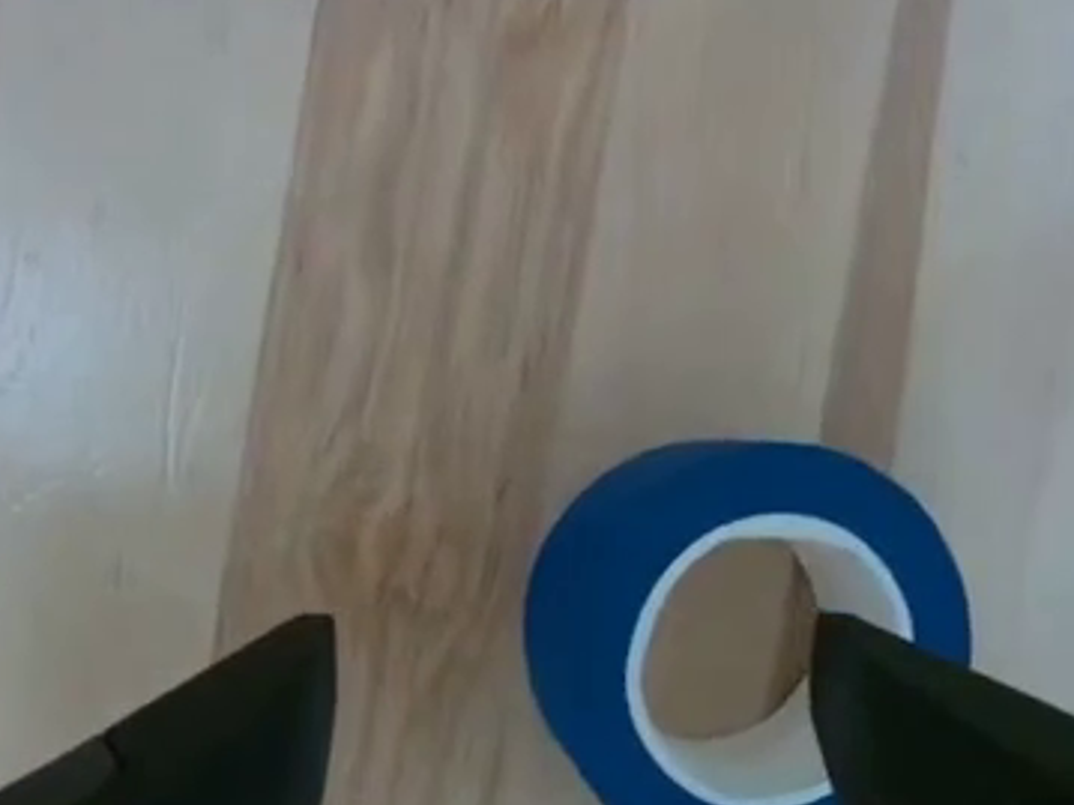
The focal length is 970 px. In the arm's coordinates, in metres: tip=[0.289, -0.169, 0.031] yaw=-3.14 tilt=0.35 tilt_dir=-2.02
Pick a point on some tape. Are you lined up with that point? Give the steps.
Tape: pixel (749, 662)
Spot straight below the gripper: (515, 600)
Offset right in the picture: about 0.040 m
Offset up in the picture: about -0.012 m
Picture right, in the arm's axes = (cos(yaw), sin(yaw)) = (cos(-3.14), sin(-3.14)) = (-1.000, -0.002)
Picture up, in the arm's axes = (-sin(yaw), cos(yaw)) = (0.002, -1.000)
Move = offset right * picture right + offset up * picture up = 0.040 * (-1.000, -0.002) + (-0.012) * (0.002, -1.000) = (-0.040, 0.012) m
Target = tip + move = (0.289, -0.169) + (-0.040, 0.012) = (0.249, -0.157) m
Distance to move = sqrt((-0.040)^2 + 0.012^2) = 0.042 m
Lined up (within 0.02 m)? 0.042 >= 0.02, so no
